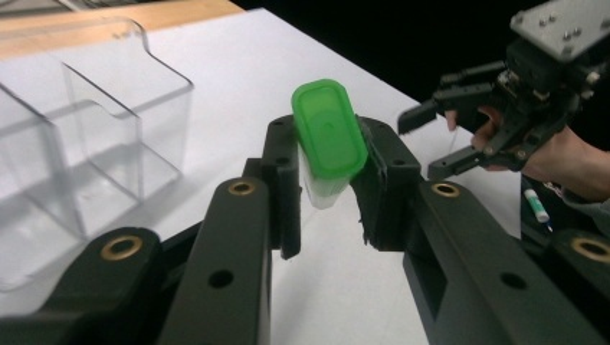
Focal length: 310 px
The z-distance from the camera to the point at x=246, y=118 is 333 millimeters.
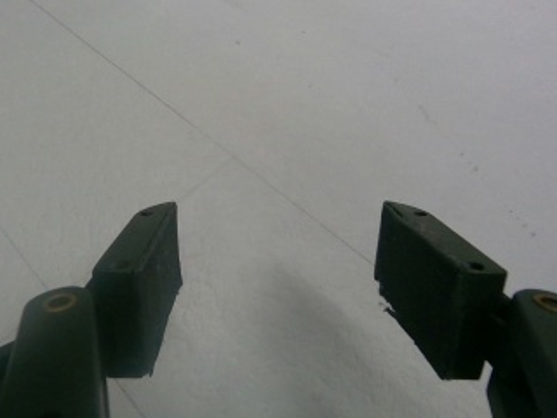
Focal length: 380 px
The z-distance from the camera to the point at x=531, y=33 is 233 millimeters.
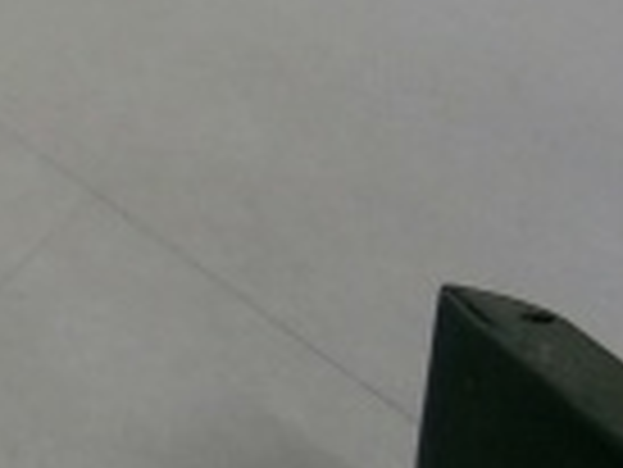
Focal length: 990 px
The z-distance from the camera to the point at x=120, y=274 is 145 millimeters.
